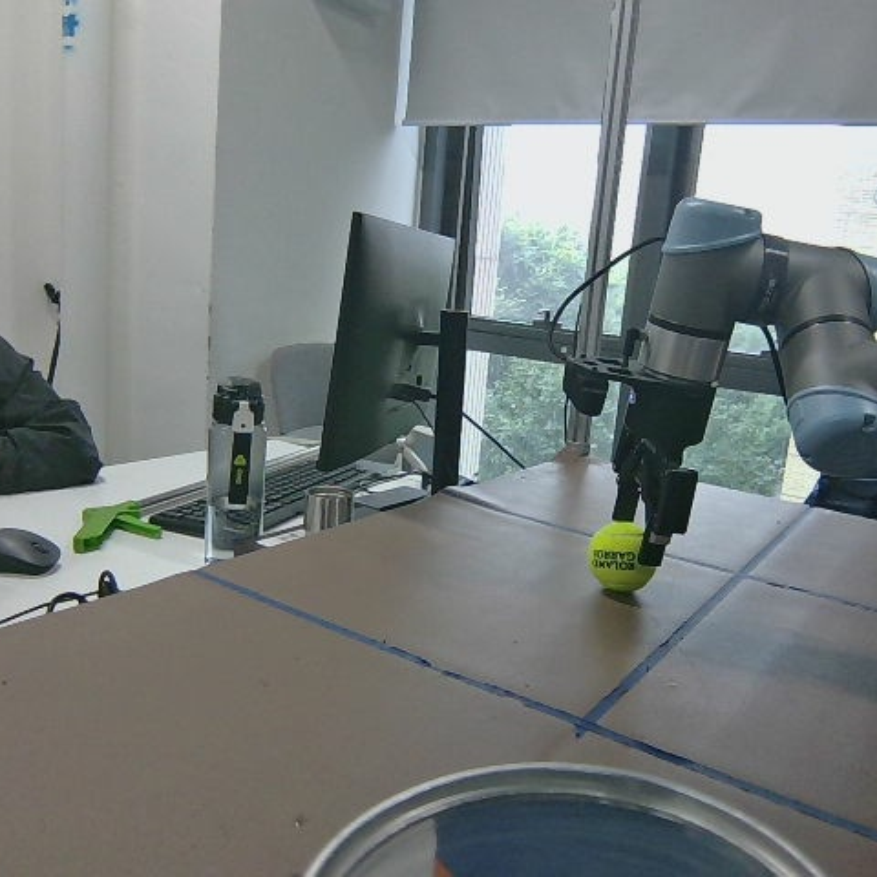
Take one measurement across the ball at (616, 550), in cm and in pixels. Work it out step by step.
Physical size: about 6.4 cm
Endpoints: (608, 525), (629, 590)
Size in the image = sqrt((629 - 608)^2 + (590 - 525)^2) = 68 px
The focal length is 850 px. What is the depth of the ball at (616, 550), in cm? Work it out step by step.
Distance = focal length * physical size / size in the image = 850 * 6.4 / 68 = 80.0 cm
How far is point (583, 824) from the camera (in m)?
0.47
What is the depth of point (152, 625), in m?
0.66
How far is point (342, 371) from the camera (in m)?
1.03
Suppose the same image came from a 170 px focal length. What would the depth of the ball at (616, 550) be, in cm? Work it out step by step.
Distance = focal length * physical size / size in the image = 170 * 6.4 / 68 = 16.0 cm
